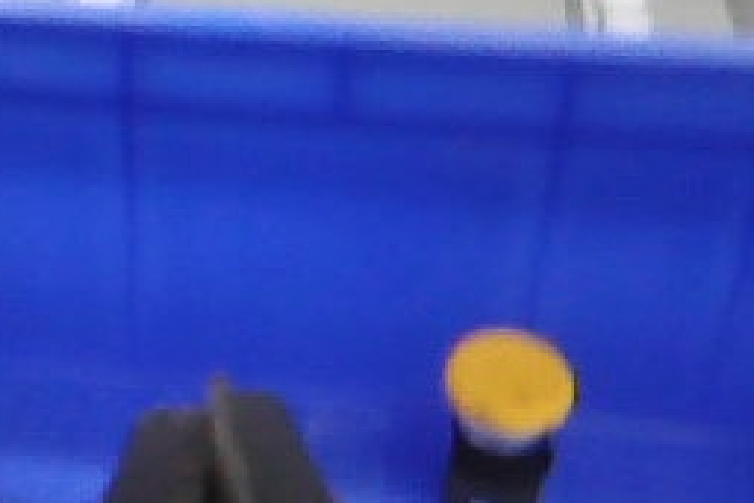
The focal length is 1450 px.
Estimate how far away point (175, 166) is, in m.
0.482
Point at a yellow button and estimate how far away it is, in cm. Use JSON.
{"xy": [508, 377], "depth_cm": 43.5}
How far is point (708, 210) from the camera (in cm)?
46.5
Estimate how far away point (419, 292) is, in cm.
49.8
